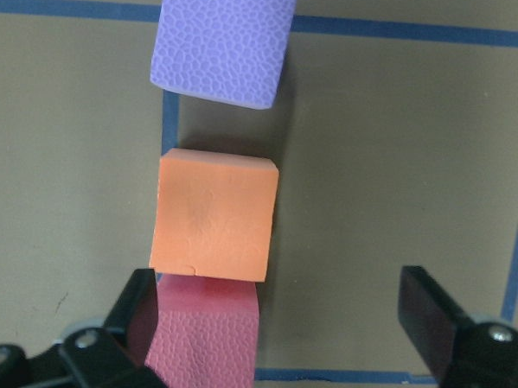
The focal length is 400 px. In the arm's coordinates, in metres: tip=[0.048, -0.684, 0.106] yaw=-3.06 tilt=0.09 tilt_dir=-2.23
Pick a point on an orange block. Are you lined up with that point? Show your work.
Orange block: pixel (217, 197)
Going straight down, the gripper lands at: (267, 241)
Gap right in the image ~ -0.025 m
Gap up in the image ~ 0.023 m
Image right, in the arm's axes = (cos(yaw), sin(yaw)) = (cos(-3.06), sin(-3.06)) = (-0.997, -0.082)
Image up, in the arm's axes = (-sin(yaw), cos(yaw)) = (0.082, -0.997)
Move = gap right * image right + gap up * image up = -0.025 * (-0.997, -0.082) + 0.023 * (0.082, -0.997) = (0.027, -0.021) m
Goal = tip + move = (0.048, -0.684) + (0.027, -0.021) = (0.075, -0.705) m
Length of the move = sqrt(0.027**2 + (-0.021)**2) = 0.034 m
Lined up (within 0.02 m)? 0.034 >= 0.02, so no
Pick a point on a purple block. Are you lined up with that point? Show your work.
Purple block: pixel (225, 22)
Going straight down, the gripper lands at: (267, 241)
Gap right in the image ~ -0.020 m
Gap up in the image ~ 0.105 m
Image right, in the arm's axes = (cos(yaw), sin(yaw)) = (cos(-3.06), sin(-3.06)) = (-0.997, -0.082)
Image up, in the arm's axes = (-sin(yaw), cos(yaw)) = (0.082, -0.997)
Move = gap right * image right + gap up * image up = -0.020 * (-0.997, -0.082) + 0.105 * (0.082, -0.997) = (0.029, -0.103) m
Goal = tip + move = (0.048, -0.684) + (0.029, -0.103) = (0.077, -0.787) m
Length of the move = sqrt(0.029**2 + (-0.103)**2) = 0.107 m
Lined up (within 0.02 m)? 0.107 >= 0.02, so no
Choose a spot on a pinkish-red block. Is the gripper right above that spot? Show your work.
Pinkish-red block: pixel (203, 346)
Going straight down, the gripper lands at: (267, 241)
Gap right in the image ~ -0.035 m
Gap up in the image ~ -0.058 m
Image right, in the arm's axes = (cos(yaw), sin(yaw)) = (cos(-3.06), sin(-3.06)) = (-0.997, -0.082)
Image up, in the arm's axes = (-sin(yaw), cos(yaw)) = (0.082, -0.997)
Move = gap right * image right + gap up * image up = -0.035 * (-0.997, -0.082) + (-0.058) * (0.082, -0.997) = (0.030, 0.061) m
Goal = tip + move = (0.048, -0.684) + (0.030, 0.061) = (0.078, -0.623) m
Length of the move = sqrt(0.030**2 + 0.061**2) = 0.068 m
Lined up (within 0.02 m)? 0.068 >= 0.02, so no
